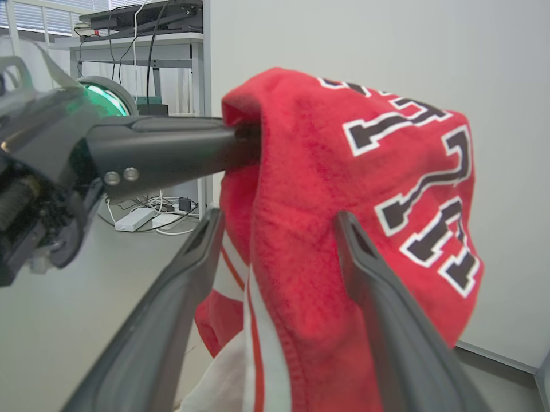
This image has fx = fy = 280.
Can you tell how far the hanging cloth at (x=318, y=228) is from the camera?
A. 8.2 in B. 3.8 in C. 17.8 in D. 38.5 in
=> B
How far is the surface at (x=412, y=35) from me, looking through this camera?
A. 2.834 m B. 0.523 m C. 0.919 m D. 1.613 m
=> B
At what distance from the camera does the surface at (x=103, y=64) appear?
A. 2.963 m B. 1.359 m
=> B
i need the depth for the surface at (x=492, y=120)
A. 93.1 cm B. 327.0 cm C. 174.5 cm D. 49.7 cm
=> D
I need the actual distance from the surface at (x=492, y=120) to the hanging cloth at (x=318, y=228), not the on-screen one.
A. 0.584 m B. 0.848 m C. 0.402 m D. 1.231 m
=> A
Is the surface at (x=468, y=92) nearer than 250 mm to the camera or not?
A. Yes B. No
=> B
